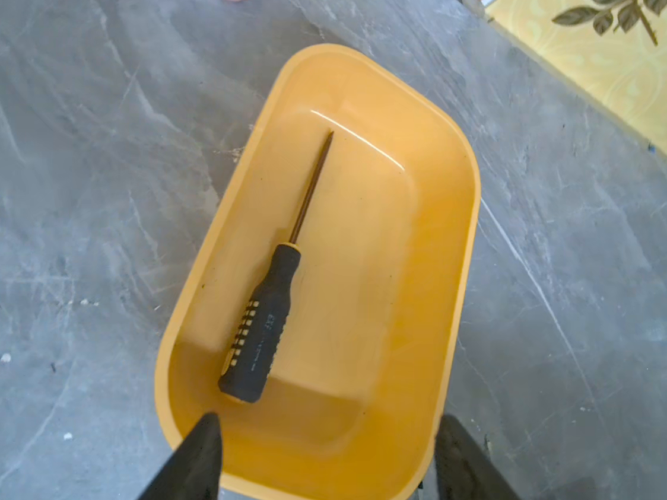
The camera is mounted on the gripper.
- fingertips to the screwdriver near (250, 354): 14.9 centimetres
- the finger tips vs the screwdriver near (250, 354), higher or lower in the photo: lower
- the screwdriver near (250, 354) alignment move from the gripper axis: left 4.3 centimetres, then down 8.9 centimetres
